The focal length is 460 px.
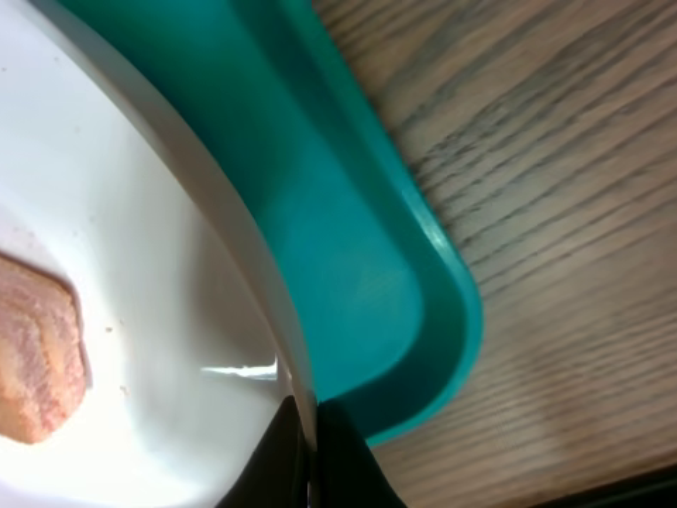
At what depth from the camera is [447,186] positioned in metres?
0.134

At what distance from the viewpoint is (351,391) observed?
0.168 metres

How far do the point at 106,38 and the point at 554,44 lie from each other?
0.363 ft

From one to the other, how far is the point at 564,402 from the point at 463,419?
0.126 ft

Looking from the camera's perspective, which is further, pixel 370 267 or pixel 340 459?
pixel 370 267

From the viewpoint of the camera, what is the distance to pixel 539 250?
145 mm

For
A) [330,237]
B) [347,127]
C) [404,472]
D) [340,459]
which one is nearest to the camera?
[340,459]

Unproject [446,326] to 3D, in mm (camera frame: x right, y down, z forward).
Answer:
(33, 22, 143)

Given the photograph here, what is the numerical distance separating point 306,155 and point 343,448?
79mm

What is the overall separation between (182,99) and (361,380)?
0.110 m

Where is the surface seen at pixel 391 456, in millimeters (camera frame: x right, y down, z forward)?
(22, 86, 194)

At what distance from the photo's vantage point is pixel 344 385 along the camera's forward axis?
0.547ft

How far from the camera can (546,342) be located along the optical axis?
16.4cm

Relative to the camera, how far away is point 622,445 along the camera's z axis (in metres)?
0.192

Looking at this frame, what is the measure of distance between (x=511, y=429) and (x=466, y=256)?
0.086 metres

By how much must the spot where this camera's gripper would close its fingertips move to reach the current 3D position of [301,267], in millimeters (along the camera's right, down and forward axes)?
(-5, -30, 48)

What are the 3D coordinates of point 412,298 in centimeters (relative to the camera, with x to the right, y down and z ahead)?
(2.3, 1.4, 14.7)

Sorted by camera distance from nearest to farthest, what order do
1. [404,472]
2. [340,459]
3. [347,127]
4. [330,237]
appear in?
[340,459], [347,127], [330,237], [404,472]

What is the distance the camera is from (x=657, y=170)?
5.23 inches

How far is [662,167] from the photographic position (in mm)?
132

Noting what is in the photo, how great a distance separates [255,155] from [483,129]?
0.203 feet

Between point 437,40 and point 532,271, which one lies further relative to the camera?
point 532,271

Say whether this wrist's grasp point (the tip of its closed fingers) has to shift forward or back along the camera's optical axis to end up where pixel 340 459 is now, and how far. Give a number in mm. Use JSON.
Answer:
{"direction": "back", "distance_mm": 28}

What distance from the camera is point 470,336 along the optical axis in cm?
13.7

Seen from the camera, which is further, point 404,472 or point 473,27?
point 404,472

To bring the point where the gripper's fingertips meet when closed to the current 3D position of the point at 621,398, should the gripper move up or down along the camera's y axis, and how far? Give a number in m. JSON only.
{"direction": "down", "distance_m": 0.021}

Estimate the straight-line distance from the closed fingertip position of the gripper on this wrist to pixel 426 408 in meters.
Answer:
0.070
